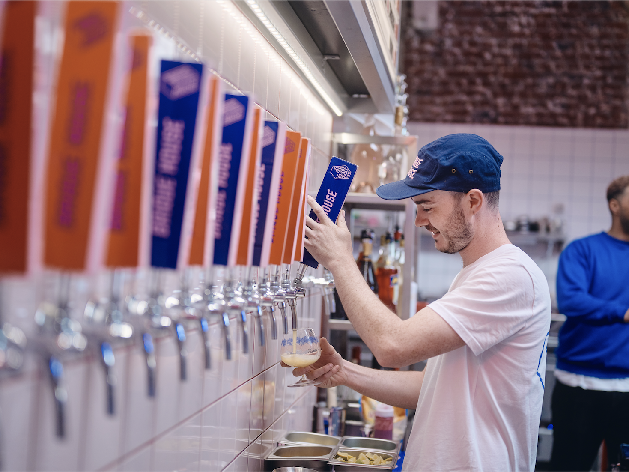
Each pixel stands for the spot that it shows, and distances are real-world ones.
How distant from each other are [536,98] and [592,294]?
9.18 feet

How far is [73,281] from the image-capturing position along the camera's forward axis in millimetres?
752

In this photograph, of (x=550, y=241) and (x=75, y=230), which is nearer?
(x=75, y=230)

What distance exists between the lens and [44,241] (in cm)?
60

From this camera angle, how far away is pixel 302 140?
1.26 meters

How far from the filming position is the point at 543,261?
5092mm

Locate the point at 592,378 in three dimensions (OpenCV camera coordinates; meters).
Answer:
(1.41, 0.72, 2.87)

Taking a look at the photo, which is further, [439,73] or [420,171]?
[439,73]

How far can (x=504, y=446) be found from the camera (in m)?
1.36

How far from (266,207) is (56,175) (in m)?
0.49

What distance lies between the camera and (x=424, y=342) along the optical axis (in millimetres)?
1283

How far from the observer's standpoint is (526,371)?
1.38 m

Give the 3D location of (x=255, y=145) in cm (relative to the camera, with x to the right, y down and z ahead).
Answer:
(-10, -16, 100)

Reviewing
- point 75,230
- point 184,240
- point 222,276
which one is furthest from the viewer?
point 222,276

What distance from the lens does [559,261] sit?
121 inches

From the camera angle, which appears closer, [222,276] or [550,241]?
[222,276]

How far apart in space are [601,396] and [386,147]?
1655 millimetres

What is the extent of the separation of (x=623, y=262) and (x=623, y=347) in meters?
0.46

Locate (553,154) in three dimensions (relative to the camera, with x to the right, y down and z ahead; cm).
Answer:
(221, -75, 522)

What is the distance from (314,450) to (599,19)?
5008mm

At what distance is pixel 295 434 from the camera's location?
6.44 ft

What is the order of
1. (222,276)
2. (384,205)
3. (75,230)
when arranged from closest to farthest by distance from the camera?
(75,230) < (222,276) < (384,205)

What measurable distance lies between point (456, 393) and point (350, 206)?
1.30 metres
